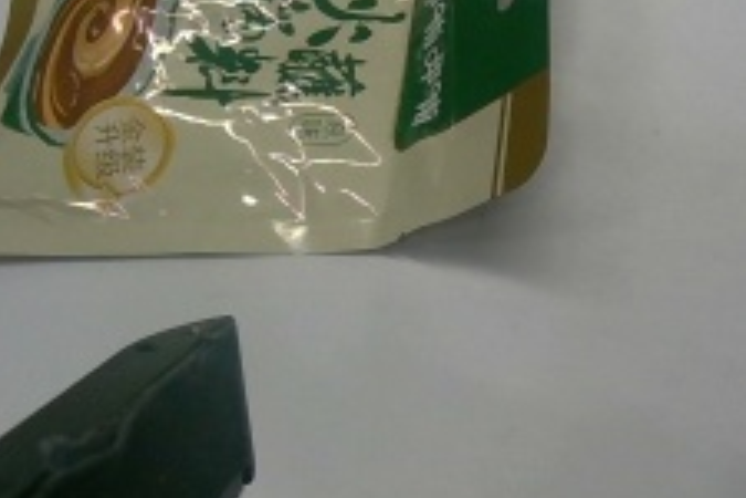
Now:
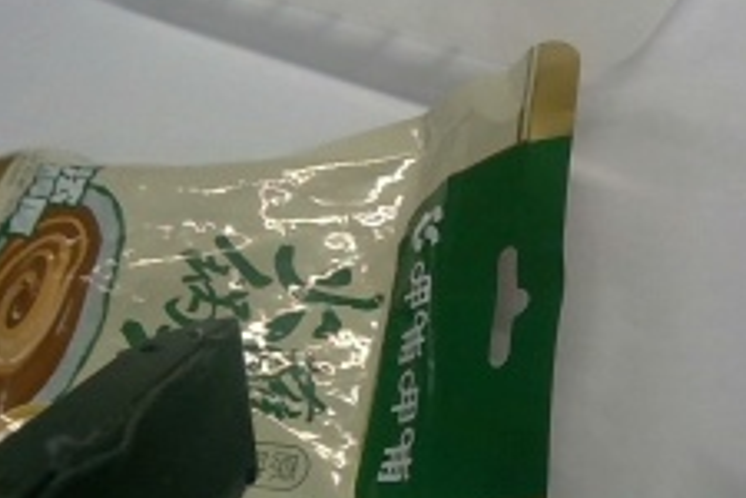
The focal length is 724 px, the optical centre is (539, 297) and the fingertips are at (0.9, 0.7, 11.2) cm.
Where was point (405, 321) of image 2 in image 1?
[427, 18]
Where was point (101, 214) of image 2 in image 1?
out of view
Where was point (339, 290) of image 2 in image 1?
[368, 11]
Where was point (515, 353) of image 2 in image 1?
[517, 0]
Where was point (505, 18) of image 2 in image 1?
out of view
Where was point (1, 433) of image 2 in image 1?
[93, 119]
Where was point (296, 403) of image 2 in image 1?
[340, 85]
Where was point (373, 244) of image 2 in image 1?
out of view
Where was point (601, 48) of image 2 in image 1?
out of view
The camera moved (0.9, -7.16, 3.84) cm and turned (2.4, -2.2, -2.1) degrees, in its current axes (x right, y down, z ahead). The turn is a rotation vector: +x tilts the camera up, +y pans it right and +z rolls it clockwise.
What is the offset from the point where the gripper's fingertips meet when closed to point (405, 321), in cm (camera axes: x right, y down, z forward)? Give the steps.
In image 1: (427, 18)
Lens distortion: small
With the camera's turn undone = (427, 18) rotated by (-2.4, 2.2, 2.1) degrees = (466, 50)
Parallax in y = 50 − 321 = -271 px
Pixels from centre = 50 − 297 = -247 px
Depth = (focal length × move down − pixels from centre × move ahead) ÷ parallax = (724 × (-7.16) − (-247) × 3.84) ÷ (-271) = (-5183.84 − (-948.48)) ÷ (-271) = -4235.36 ÷ (-271) = 15.6 cm
Right of the camera = (x − centre x) × depth ÷ focal length = (405 − 539) × 15.6 ÷ 724 = -2.9 cm
Down from the camera = (y − centre y) × depth ÷ focal length = (321 − 297) × 15.6 ÷ 724 = 0.5 cm
From the fingertips = (right, down, depth) − fingertips = (-2.9, 0.5, 15.6) − (0.9, 0.7, 11.2) = (-3.8, -0.2, 4.4) cm
Between the fingers? no
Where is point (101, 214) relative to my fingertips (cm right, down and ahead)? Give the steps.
In image 1: out of view, so can't triangulate
Depth ≈ 17.6 cm
Right of the camera ≈ -10.8 cm
Down from the camera ≈ -2.1 cm
From the fingertips = (right, down, depth) − fingertips = (-10.8, -2.1, 17.6) − (0.9, 0.7, 11.2) = (-11.7, -2.8, 6.4) cm
Between the fingers? no
